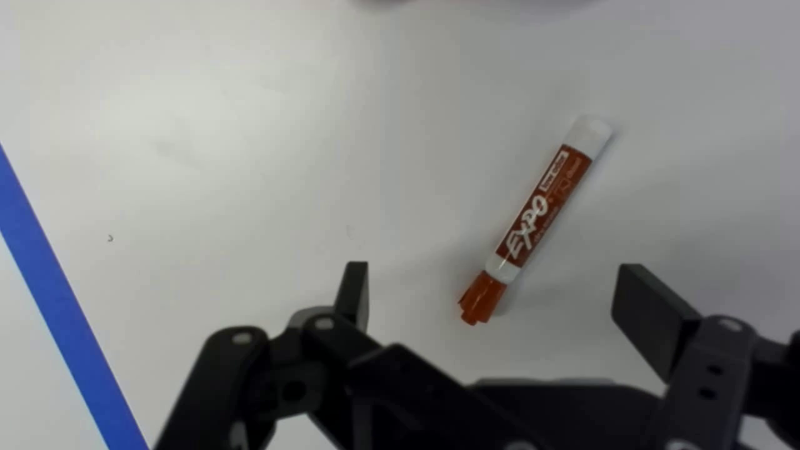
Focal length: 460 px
longest side of the marker:
13 centimeters.
the marker distance from viewpoint:
23 centimeters.
